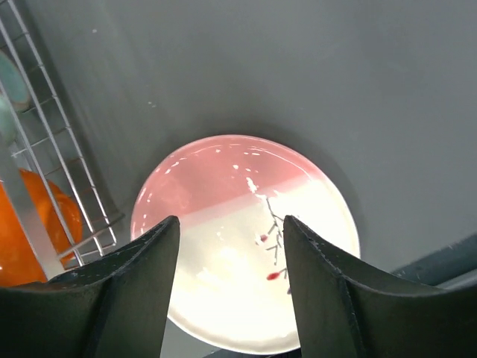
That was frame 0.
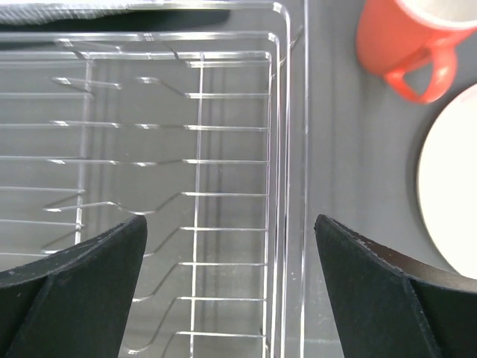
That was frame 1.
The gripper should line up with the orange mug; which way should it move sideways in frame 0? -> Left.
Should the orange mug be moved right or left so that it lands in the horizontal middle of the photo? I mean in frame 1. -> Left.
